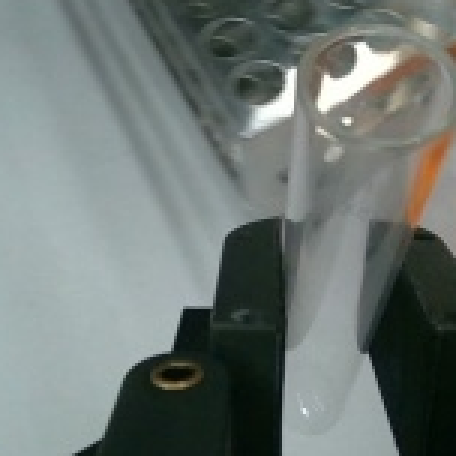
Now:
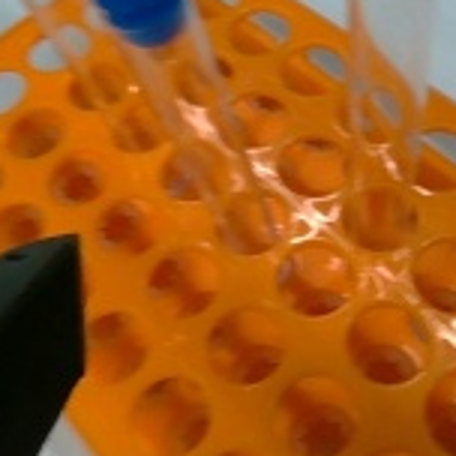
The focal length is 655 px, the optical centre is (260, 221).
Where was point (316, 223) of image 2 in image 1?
out of view
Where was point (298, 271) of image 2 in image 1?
out of view
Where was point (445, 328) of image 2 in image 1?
out of view
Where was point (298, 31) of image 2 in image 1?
out of view
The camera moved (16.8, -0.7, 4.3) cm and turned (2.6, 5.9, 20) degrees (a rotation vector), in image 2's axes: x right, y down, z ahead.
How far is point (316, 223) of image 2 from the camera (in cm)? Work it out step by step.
In image 1: out of view, so can't triangulate
Depth by eye ≈ 16.1 cm
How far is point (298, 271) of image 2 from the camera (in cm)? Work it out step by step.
In image 1: out of view, so can't triangulate
Depth by eye ≈ 15.6 cm
